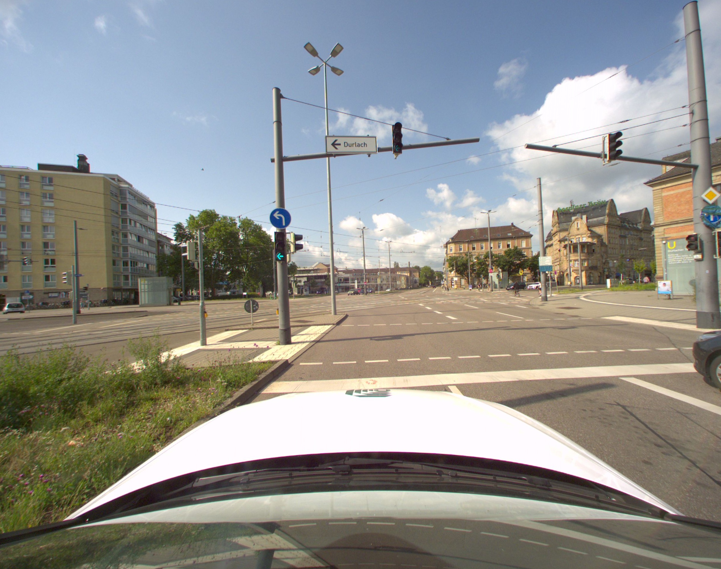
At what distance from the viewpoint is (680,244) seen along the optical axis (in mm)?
9351

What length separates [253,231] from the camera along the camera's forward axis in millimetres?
68519

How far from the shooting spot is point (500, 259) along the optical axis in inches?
3110

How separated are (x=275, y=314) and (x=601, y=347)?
16.8 m

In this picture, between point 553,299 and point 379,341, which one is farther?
point 553,299

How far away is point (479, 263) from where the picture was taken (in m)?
78.8

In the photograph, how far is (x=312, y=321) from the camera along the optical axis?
12.5 m

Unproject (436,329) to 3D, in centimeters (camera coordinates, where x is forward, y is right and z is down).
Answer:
(1022, 284, 165)

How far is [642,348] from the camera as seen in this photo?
649 cm

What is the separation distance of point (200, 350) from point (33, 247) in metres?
62.8

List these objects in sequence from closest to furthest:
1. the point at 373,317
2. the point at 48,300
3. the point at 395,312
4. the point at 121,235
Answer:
the point at 373,317, the point at 395,312, the point at 48,300, the point at 121,235

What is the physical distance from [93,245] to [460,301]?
60682mm

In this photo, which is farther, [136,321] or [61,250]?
[61,250]

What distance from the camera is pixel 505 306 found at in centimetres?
1997

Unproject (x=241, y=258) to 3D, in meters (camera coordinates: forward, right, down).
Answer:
(63.05, -27.13, -5.91)

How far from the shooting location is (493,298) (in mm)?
28939

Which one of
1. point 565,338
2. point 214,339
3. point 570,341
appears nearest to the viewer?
point 570,341

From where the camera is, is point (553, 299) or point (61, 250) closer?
point (553, 299)

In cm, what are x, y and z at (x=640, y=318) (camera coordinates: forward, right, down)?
(1166, 1208, 143)

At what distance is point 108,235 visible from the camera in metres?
49.6

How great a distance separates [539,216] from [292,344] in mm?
24373

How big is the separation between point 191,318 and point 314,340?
14.4m

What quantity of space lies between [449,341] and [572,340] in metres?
3.39
